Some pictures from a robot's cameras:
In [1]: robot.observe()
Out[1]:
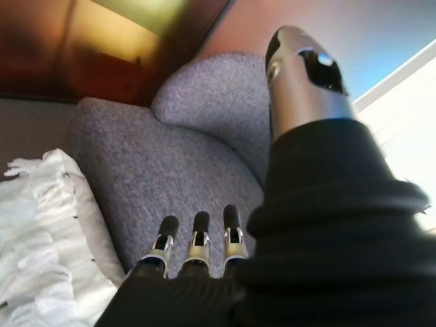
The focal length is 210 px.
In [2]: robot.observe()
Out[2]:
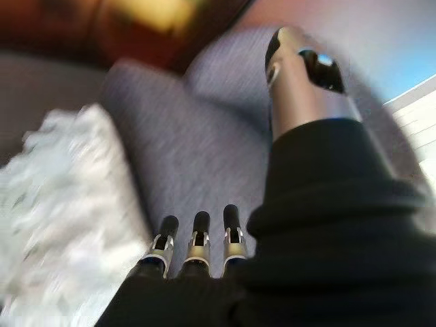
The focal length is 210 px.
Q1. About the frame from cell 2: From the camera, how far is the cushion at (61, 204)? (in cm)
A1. 30.0 cm

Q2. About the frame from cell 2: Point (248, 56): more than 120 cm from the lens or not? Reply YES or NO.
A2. NO

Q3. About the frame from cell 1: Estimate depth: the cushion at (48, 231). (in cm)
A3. 31.3 cm

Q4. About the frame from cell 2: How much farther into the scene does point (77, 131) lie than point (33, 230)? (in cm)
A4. 5.6 cm

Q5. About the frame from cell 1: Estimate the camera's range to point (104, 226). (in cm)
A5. 37.0 cm

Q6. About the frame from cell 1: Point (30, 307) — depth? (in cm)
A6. 27.8 cm

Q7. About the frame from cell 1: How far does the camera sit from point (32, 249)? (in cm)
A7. 29.8 cm

